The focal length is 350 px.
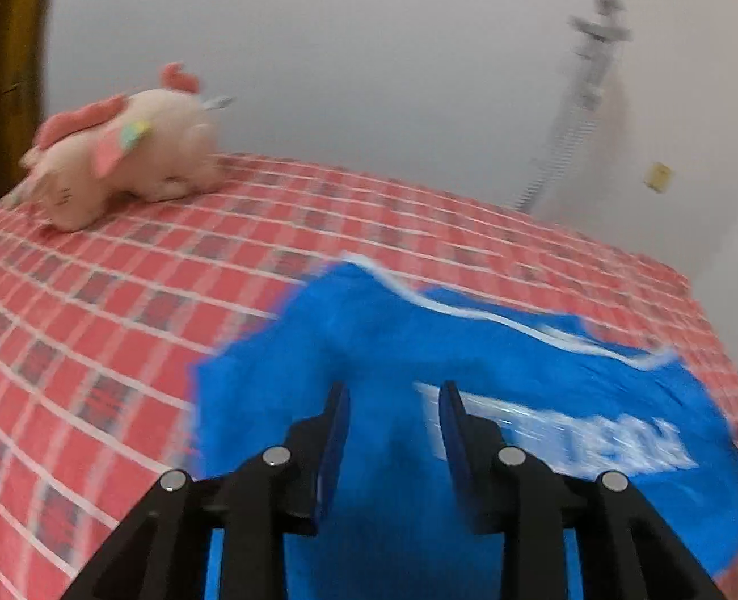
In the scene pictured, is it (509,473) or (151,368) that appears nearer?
(509,473)

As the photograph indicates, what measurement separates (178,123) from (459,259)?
399mm

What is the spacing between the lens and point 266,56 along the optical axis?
74.3 cm

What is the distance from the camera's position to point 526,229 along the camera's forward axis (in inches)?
21.16

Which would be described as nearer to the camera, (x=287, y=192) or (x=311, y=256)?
(x=311, y=256)

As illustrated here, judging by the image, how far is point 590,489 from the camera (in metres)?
0.061

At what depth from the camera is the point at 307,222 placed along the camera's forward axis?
0.414 metres

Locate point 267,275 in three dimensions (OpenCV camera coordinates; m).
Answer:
(-0.098, -0.024, 0.325)

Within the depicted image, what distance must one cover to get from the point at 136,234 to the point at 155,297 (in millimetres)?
126

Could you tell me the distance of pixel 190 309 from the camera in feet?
0.897

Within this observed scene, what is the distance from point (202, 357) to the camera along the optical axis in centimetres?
24.1

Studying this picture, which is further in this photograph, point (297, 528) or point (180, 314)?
point (180, 314)

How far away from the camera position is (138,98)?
323mm

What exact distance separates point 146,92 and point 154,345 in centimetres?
34.9

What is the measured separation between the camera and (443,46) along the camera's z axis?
2.247 feet

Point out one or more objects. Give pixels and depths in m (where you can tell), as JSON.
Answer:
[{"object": "blue jacket", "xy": [505, 366]}, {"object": "red checked bed", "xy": [80, 297]}, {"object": "pink plush toy", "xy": [125, 161], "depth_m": 0.317}]

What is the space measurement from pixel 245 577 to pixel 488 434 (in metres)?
0.071

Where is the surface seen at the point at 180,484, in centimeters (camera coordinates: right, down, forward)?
(-4.4, 4.2, 6.4)
